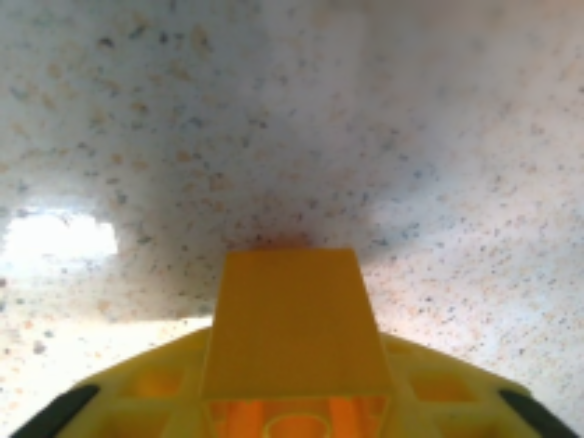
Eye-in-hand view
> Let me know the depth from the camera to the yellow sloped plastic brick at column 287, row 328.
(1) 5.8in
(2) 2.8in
2
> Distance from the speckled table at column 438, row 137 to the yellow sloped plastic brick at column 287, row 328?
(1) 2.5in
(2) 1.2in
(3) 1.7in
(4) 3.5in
1
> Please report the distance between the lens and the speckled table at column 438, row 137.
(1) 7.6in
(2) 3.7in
2
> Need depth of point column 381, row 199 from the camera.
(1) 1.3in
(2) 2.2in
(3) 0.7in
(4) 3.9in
4
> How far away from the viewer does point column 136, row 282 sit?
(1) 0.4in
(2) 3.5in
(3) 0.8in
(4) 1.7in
2
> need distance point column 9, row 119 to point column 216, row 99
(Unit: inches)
1.5in
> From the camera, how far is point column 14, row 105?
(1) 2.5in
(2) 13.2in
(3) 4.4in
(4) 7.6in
1
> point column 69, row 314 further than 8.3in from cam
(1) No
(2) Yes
1
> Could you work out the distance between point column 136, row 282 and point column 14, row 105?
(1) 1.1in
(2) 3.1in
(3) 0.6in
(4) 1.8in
4
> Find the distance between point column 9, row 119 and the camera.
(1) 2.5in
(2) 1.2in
1
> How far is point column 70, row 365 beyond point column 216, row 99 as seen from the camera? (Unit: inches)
0.9in
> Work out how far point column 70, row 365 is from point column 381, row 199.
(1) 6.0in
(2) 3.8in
2
